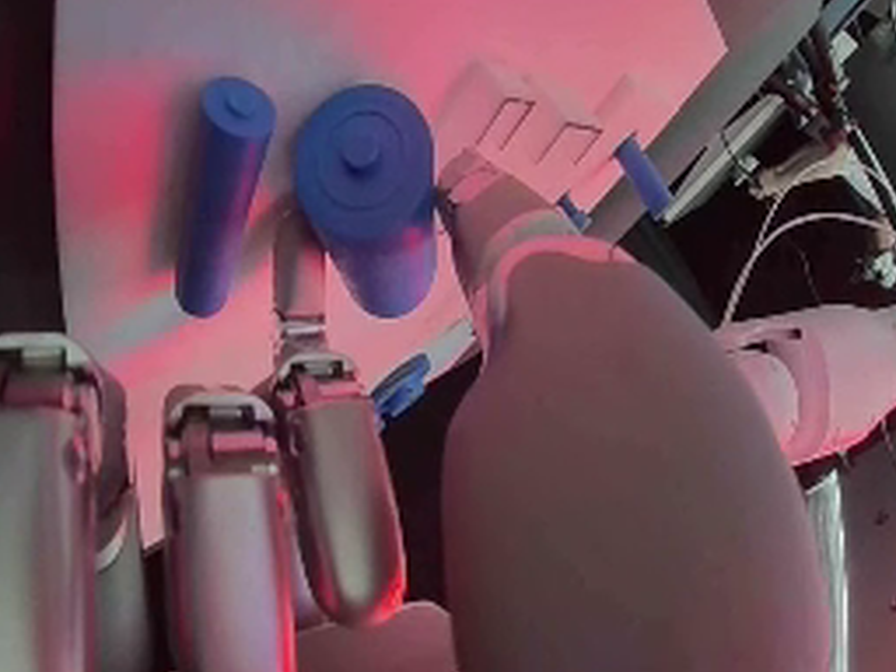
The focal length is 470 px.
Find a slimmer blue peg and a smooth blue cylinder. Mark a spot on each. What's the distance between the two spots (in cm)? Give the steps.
Slimmer blue peg: at (222, 187), depth ≈ 8.4 cm
Smooth blue cylinder: at (369, 194), depth ≈ 11.1 cm
Offset across the image ≈ 2.7 cm
Depth offset = 11.1 - 8.4 = 2.7 cm
Total distance = sqrt(offset across the image^2 + depth offset^2) = sqrt(2.7^2 + 2.7^2) = 3.8 cm
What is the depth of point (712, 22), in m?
0.213
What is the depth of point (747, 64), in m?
0.373
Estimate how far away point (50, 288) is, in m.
0.094
